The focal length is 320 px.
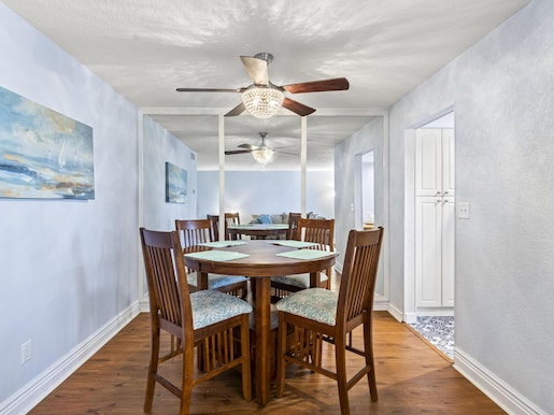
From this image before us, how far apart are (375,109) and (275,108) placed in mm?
1874

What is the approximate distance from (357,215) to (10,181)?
446 centimetres

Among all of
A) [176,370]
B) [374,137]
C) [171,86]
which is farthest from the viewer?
[374,137]

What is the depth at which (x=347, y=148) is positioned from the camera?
536cm

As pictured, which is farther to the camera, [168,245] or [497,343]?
[497,343]

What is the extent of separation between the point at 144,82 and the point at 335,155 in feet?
13.5

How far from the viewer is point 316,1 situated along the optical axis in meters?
1.72

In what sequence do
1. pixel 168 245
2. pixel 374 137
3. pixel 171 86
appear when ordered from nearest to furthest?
pixel 168 245 → pixel 171 86 → pixel 374 137

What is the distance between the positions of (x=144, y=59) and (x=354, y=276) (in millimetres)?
2152

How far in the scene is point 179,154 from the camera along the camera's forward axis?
5.22 m

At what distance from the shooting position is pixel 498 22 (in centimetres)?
194

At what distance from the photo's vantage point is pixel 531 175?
178cm

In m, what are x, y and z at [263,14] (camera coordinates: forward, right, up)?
(1.84, -0.08, 1.12)

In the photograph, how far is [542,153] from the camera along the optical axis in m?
1.71

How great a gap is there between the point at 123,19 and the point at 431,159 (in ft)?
9.86

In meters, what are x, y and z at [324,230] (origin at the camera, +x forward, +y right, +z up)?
(3.14, 0.45, -0.22)

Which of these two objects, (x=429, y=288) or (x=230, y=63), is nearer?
(x=230, y=63)

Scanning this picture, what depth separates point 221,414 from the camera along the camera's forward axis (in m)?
1.82

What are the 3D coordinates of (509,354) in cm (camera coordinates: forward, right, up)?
(194, 135, -86)

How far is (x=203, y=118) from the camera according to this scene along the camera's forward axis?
3.90 meters

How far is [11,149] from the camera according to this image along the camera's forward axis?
1696 mm

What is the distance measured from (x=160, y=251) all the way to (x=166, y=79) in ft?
5.83

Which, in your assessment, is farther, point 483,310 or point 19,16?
point 483,310
